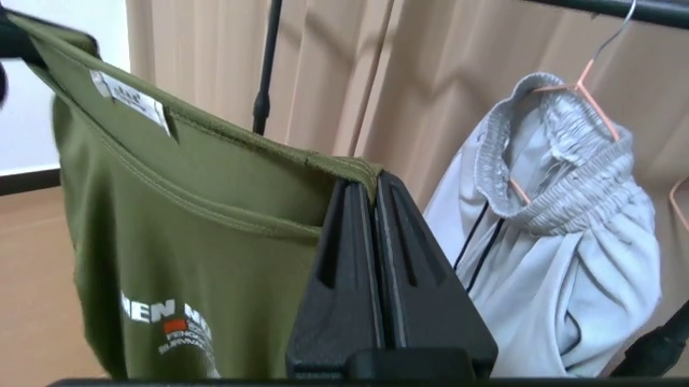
Question: does the spot at (228, 47) sit closer to the lens than the spot at (179, 37) does
Return JSON.
Answer: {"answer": true}

Question: What depth would a depth sensor at the camera report for the spot at (361, 91), in cm? Return JSON.
Answer: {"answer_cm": 66.3}

Question: How far does the spot at (439, 115) lie from the point of view of this shot, in cm? Return JSON.
Answer: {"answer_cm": 59.1}

Question: How much extra distance from the camera does the spot at (503, 317) have compared with the spot at (567, 349), in cm? Return JSON.
Answer: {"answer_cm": 7.0}

